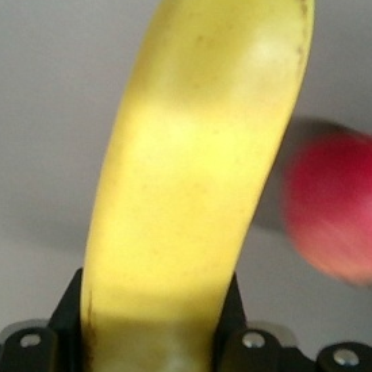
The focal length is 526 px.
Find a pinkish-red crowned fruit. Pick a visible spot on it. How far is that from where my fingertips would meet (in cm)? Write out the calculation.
Where the fingertips would meet: at (154, 316), depth: about 16.4 cm
Pinkish-red crowned fruit: at (356, 207), depth: about 25.6 cm
Forward = object depth - fingertip depth = 25.6 - 16.4 = 9.2 cm
Right of the fingertips: about 9.3 cm
Down from the fingertips: about -1.8 cm
Distance = sqrt(forward^2 + right^2 + down^2) = sqrt(9.2^2 + 9.3^2 + (-1.8)^2) = 13.2 cm
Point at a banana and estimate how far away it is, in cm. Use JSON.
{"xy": [190, 153], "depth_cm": 11.0}
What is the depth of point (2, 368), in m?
0.104
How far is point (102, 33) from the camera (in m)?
0.307
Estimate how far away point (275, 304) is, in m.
0.355
